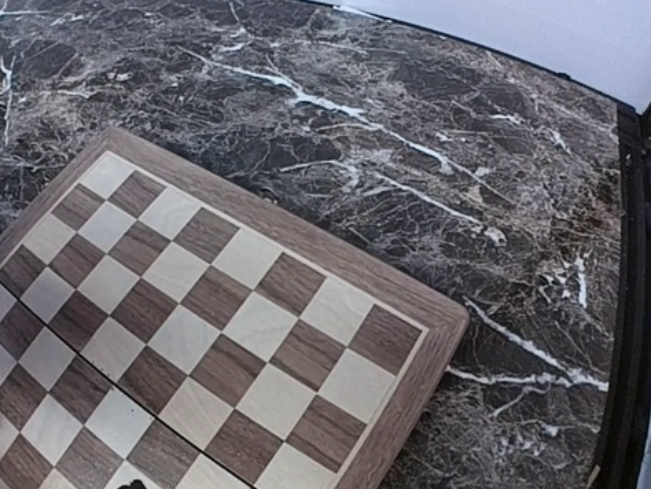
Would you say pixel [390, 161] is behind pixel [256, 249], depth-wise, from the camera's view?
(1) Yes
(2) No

1

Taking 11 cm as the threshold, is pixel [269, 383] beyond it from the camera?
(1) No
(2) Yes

2

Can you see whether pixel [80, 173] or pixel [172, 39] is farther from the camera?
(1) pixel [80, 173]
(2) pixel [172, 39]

2

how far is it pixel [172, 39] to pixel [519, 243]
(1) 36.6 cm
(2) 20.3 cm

1

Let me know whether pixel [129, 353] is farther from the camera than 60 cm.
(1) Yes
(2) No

2

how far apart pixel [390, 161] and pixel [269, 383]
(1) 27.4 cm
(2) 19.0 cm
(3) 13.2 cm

2

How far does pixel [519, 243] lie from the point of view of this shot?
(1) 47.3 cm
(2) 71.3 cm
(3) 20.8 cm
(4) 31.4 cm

4

